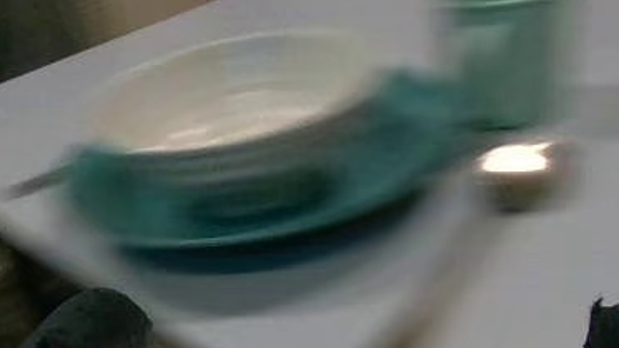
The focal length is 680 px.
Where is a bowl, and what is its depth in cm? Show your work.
Position in the image: (232, 124)
Opposite edges: (109, 148), (370, 104)
Apparent size = √((370 - 109)² + (148 - 104)²) = 265 px
Real size ≈ 13.7 cm
Depth = focal length × real size / apparent size = 680 × 13.7 / 265 = 35.2 cm
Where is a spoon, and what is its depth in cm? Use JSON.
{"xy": [516, 177], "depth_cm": 32.6}
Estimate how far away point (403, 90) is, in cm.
39.0
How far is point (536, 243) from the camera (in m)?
0.305
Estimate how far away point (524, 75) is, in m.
0.379
